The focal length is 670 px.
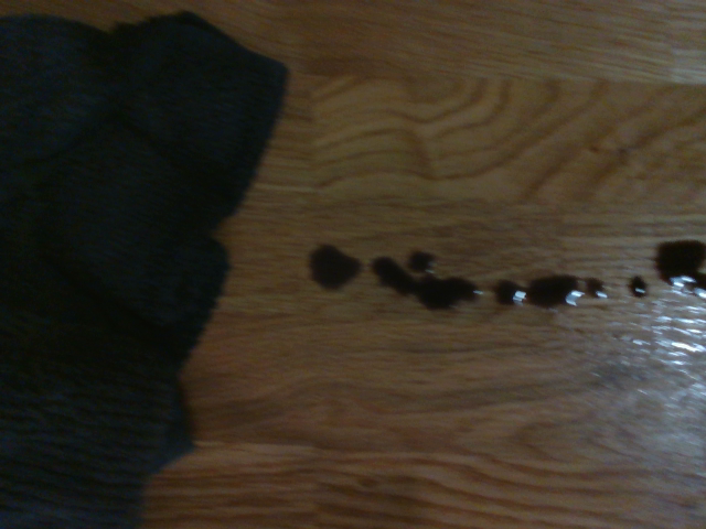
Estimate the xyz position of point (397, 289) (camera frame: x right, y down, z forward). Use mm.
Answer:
(18, 13, 282)

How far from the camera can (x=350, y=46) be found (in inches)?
11.50

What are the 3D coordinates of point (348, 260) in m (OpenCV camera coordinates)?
(-0.003, 0.001, 0.282)

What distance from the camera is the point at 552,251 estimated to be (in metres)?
0.287

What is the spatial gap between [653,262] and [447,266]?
8.8cm

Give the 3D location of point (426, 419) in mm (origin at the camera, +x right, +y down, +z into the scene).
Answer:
(30, 66, 276)

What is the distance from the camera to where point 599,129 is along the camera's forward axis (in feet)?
0.964

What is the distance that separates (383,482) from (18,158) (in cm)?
18.9

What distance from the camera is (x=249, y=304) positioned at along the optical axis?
0.912ft

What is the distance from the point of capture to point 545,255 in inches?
11.27

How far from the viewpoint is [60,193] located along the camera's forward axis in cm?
25.2

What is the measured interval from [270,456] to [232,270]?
7.8 cm

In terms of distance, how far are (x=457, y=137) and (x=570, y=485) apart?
0.501ft

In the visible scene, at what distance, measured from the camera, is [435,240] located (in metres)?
0.285

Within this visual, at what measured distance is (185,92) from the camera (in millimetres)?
268

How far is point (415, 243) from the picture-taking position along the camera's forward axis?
0.284 metres

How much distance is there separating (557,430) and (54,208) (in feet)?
0.710

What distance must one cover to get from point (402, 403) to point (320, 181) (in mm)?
100
